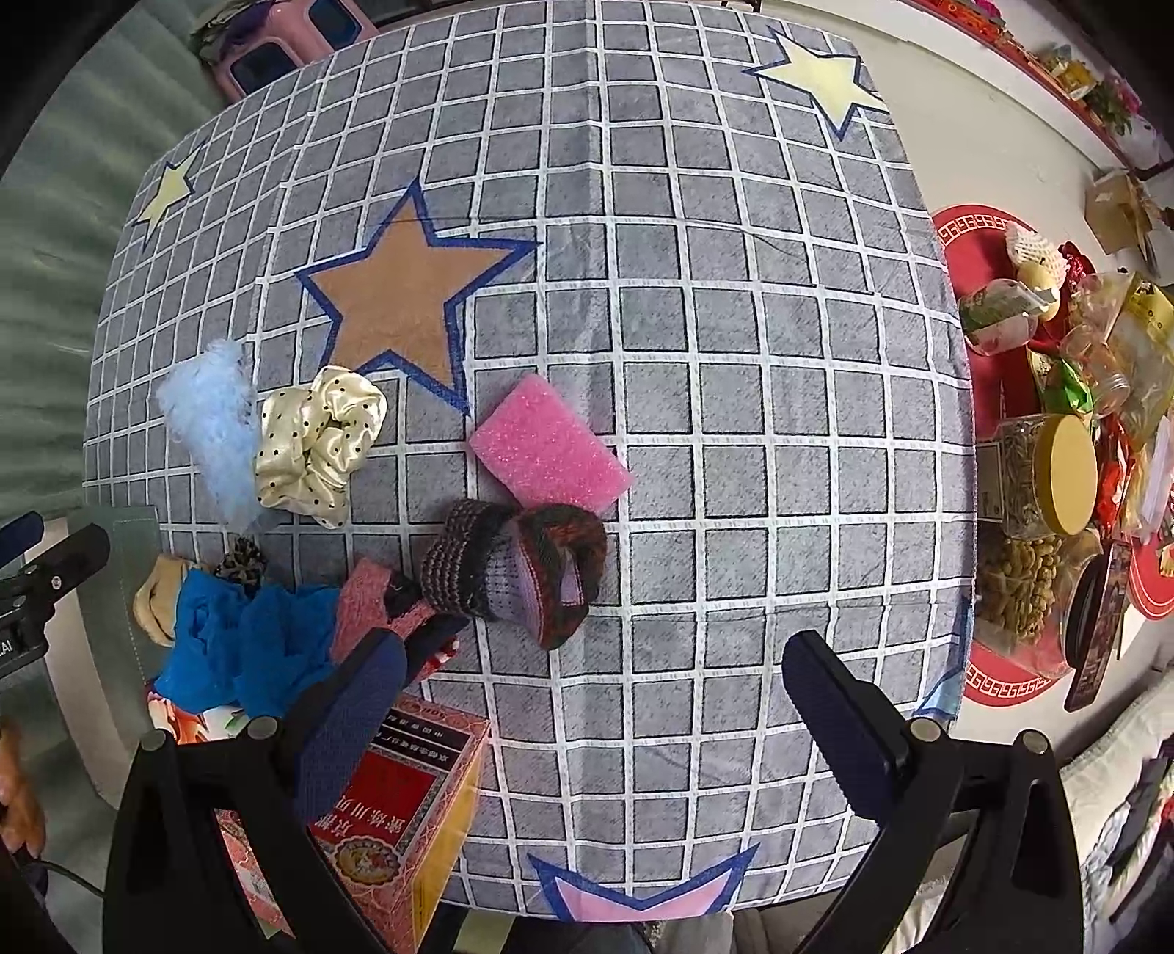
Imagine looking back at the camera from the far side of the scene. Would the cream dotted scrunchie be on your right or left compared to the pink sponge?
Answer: right
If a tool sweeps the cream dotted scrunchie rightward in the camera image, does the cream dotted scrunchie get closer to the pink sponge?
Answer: yes
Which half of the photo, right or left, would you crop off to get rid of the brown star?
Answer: left
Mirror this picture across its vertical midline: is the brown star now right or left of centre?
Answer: right
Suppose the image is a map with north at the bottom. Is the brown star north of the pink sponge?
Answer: no
